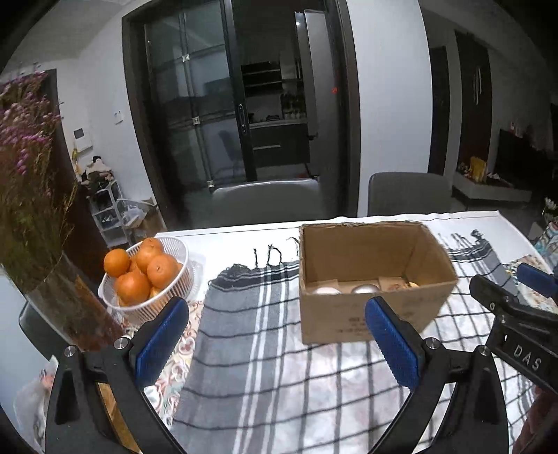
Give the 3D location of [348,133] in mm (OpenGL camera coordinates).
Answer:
(475, 682, -1236)

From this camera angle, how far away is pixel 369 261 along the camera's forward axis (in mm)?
388

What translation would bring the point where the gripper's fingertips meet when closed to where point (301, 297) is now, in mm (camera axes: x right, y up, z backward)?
(30, -39, -124)

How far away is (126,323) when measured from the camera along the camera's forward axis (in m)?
0.388

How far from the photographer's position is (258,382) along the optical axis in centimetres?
28.5

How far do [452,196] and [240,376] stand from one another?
3110 millimetres

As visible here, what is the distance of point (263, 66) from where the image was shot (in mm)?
2439

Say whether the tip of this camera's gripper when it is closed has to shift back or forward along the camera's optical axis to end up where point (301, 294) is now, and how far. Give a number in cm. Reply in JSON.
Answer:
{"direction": "forward", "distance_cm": 12.2}

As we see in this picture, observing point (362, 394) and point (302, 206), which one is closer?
point (362, 394)

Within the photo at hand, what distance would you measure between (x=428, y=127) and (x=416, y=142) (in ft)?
0.535

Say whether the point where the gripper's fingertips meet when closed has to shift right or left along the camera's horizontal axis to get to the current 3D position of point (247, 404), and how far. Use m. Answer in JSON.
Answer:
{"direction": "left", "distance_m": 0.044}

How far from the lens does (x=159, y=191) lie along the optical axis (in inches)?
58.46

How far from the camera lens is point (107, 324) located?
289mm

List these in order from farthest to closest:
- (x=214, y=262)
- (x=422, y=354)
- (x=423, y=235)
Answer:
(x=214, y=262) → (x=423, y=235) → (x=422, y=354)

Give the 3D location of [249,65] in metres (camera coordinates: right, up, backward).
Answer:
(-0.402, 2.555, -2.426)

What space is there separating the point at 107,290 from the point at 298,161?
3159 mm

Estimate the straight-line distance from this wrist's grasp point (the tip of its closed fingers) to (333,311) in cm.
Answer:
16.2

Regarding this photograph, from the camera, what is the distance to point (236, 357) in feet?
1.063

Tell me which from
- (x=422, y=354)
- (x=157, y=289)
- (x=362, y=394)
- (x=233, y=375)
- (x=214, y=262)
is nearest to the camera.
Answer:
(x=422, y=354)

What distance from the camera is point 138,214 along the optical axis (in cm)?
139.8

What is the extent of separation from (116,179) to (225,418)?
1881 mm

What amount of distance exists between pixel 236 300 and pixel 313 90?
4.835 feet

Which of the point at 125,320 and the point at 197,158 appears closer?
the point at 125,320

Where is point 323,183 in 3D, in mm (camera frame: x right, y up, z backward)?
(384, 436, -1679)

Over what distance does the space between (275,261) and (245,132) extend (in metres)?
1.122

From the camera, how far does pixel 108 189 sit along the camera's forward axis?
4.033ft

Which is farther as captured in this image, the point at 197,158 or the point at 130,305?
the point at 197,158
